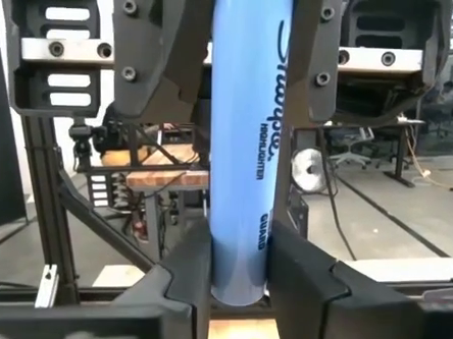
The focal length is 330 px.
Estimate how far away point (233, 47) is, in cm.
6.9
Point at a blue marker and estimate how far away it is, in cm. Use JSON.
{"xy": [250, 20], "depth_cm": 6.6}
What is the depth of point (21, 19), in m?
0.137
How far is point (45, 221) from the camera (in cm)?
51.1
